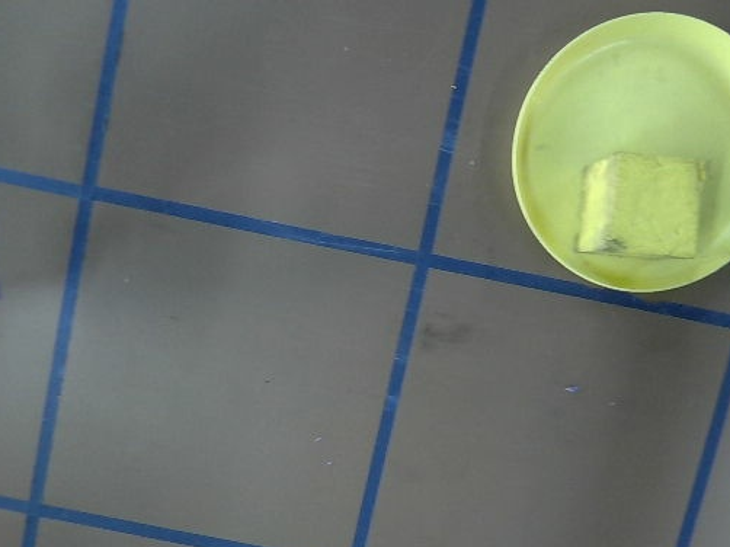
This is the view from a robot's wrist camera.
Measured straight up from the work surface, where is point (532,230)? 0.021 m
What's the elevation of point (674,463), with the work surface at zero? 0.000 m
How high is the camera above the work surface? 0.489 m
